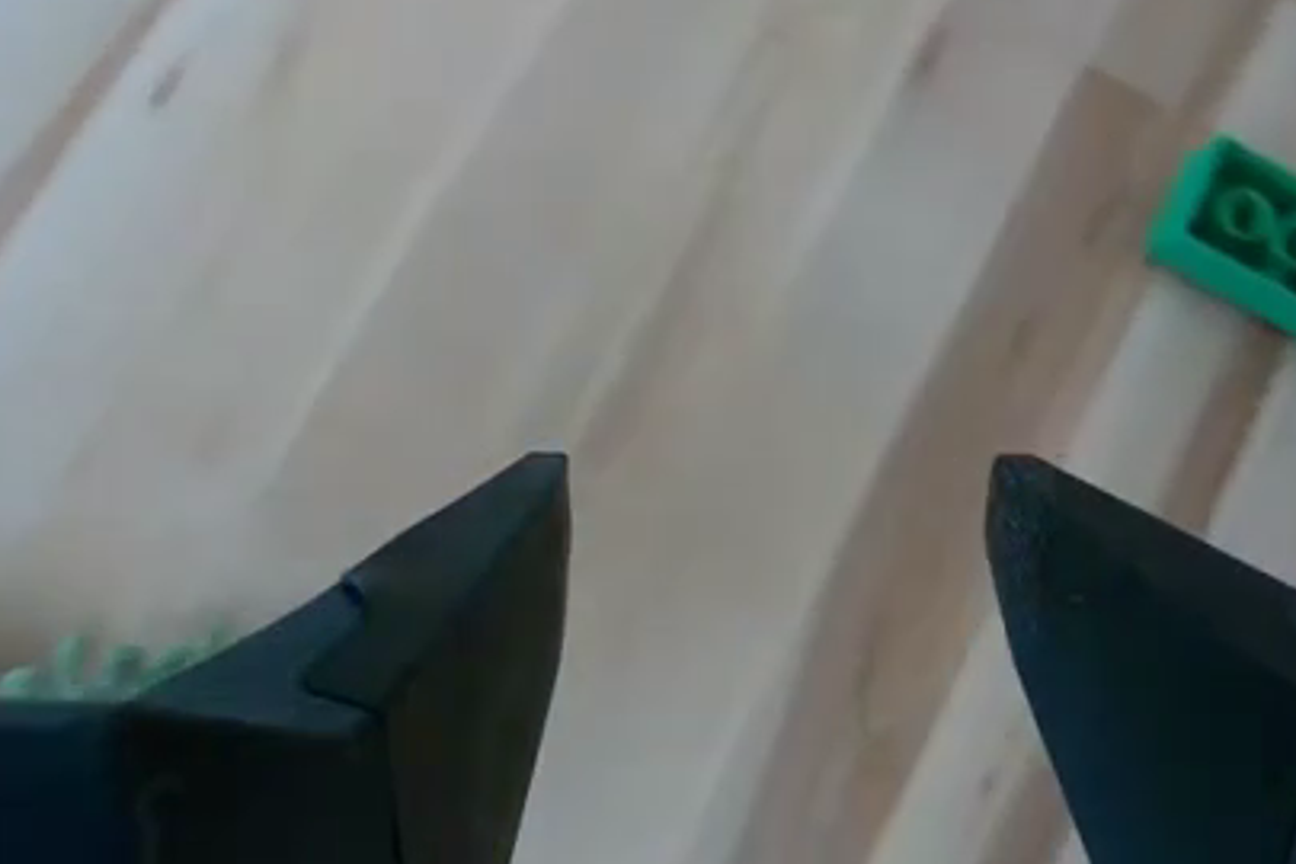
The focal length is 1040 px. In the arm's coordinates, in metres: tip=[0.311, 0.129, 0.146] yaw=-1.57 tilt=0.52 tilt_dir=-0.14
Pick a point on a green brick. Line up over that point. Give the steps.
Green brick: pixel (1284, 244)
Where the gripper would land: (694, 505)
Error right in the picture ≈ 0.157 m
Error up in the picture ≈ 0.068 m
Picture right, in the arm's axes = (cos(yaw), sin(yaw)) = (cos(-1.57), sin(-1.57)) = (0.001, -1.000)
Picture up, in the arm's axes = (-sin(yaw), cos(yaw)) = (1.000, 0.001)
Move = error right × picture right + error up × picture up = 0.157 × (0.001, -1.000) + 0.068 × (1.000, 0.001) = (0.068, -0.157) m
Goal = tip + move = (0.311, 0.129) + (0.068, -0.157) = (0.379, -0.028) m
Length of the move = √(0.068² + (-0.157)²) = 0.171 m
Already lined up (within 0.02 m)? 0.171 ≥ 0.02, so no
